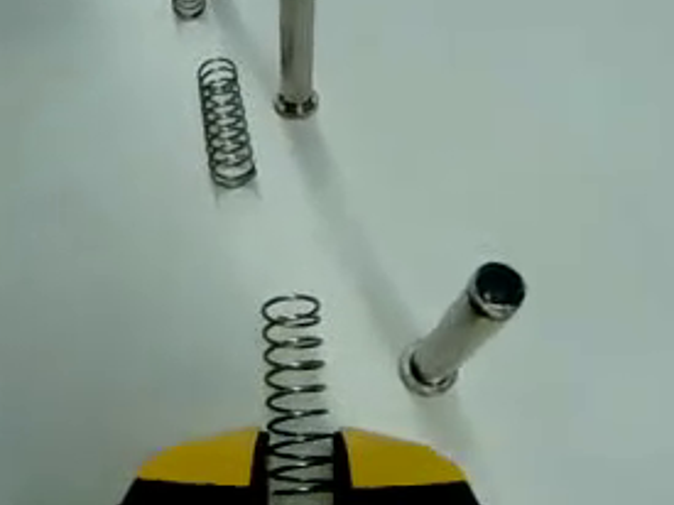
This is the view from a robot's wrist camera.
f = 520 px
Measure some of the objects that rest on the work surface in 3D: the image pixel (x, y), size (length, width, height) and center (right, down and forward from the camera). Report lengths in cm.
silver metal pin: [493, 295]; [1.4, 1.4, 5.6]; [2.7, 2.2, 12.2] cm

